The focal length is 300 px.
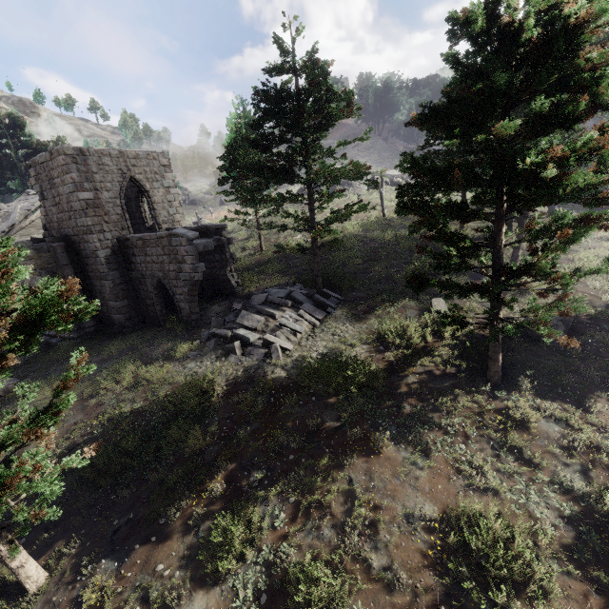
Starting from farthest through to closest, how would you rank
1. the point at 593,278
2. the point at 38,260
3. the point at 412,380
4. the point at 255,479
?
the point at 38,260, the point at 593,278, the point at 412,380, the point at 255,479

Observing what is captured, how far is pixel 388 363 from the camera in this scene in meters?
10.4

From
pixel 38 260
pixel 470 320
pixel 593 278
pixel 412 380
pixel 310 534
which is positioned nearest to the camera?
pixel 310 534

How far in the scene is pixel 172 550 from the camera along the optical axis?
21.1 ft

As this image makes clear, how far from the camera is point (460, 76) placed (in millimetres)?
5902

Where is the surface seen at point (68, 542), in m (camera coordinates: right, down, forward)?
(-5.79, 5.84, 7.46)

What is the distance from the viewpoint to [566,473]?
6.41 meters

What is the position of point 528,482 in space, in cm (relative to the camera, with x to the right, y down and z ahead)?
(470, 374, 638)

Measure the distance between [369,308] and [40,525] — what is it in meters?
12.9

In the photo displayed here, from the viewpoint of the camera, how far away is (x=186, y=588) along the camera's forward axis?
19.0ft

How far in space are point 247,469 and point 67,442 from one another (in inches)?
287

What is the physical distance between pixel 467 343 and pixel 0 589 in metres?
13.5

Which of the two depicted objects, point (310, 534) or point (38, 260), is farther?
point (38, 260)

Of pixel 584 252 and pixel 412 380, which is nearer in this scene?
pixel 412 380

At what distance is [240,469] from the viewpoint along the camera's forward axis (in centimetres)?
780

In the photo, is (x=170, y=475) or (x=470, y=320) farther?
(x=470, y=320)

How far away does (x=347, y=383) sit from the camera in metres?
9.47

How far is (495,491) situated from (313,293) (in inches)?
430

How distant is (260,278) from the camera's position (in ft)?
65.7

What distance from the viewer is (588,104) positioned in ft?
17.2

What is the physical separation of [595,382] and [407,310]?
242 inches

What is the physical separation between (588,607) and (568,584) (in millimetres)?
296

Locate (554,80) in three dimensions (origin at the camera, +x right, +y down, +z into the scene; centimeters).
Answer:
(523, -469, 638)
